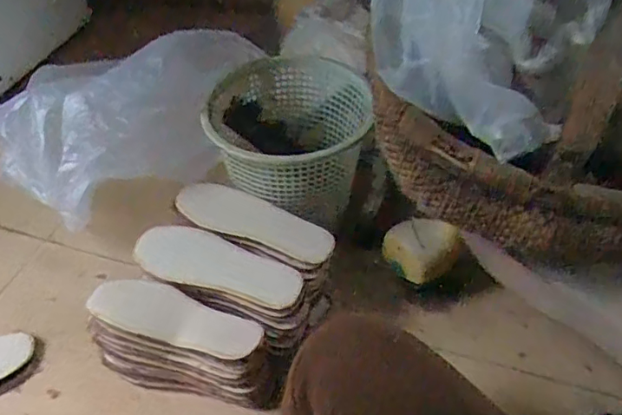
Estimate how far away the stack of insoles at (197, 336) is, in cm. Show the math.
Edges: (89, 319), (285, 375)
True span ≈ 27.0 cm
Apparent span = √((285 - 89)² + (375 - 319)²) = 204 px
Focal length ≈ 550 px
Depth = focal length · true span / apparent span = 550 · 27.0 / 204 = 72.8 cm
